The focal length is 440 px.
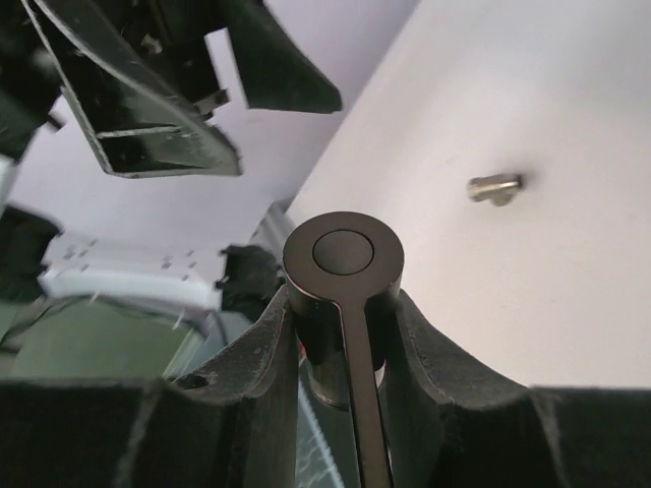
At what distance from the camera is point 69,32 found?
0.19 meters

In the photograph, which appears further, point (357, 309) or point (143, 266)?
point (143, 266)

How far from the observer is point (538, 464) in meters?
0.03

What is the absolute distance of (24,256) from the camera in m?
0.49

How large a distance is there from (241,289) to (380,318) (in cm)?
43.9

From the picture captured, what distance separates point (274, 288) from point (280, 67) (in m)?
0.33

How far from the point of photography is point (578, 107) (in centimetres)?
41.0

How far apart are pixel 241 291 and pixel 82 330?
0.51 m

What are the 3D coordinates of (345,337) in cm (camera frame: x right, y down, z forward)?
(0.4, 2.0, 9.4)

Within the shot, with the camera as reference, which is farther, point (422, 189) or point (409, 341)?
point (422, 189)

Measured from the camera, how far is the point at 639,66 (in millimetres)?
374

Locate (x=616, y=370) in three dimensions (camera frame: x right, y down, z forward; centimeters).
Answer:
(21.3, 9.3, 30.5)

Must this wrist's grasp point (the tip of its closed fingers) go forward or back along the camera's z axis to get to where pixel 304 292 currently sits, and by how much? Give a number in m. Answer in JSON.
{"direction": "back", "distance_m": 0.048}

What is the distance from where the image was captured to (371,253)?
10.7 centimetres

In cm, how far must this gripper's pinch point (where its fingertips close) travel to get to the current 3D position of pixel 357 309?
5.2

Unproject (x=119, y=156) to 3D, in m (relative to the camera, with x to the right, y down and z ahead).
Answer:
(-0.107, -0.046, 0.234)

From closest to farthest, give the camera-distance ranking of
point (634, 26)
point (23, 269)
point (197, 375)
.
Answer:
point (197, 375) → point (634, 26) → point (23, 269)

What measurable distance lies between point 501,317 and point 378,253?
332mm

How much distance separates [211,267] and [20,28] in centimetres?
30.9

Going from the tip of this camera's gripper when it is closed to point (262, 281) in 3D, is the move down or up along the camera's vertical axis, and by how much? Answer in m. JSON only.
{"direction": "down", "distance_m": 0.029}

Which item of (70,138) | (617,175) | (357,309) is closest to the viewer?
(357,309)

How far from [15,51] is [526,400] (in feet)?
1.20

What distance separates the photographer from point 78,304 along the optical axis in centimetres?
82.6

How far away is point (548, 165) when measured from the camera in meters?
0.41

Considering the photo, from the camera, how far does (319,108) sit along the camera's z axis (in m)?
0.28

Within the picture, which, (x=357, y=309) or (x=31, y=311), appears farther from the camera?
(x=31, y=311)

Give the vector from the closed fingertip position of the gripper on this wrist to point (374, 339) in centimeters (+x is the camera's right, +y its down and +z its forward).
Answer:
(0.5, 0.7, -4.1)
